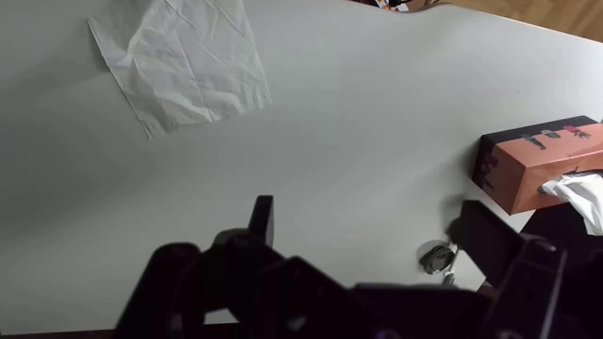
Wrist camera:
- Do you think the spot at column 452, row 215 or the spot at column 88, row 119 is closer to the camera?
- The spot at column 88, row 119
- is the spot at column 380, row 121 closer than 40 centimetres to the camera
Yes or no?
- No
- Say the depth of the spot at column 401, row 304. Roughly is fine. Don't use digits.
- Nine centimetres
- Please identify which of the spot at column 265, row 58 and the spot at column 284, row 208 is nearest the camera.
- The spot at column 265, row 58
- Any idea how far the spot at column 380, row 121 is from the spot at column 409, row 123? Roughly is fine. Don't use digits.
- Six centimetres
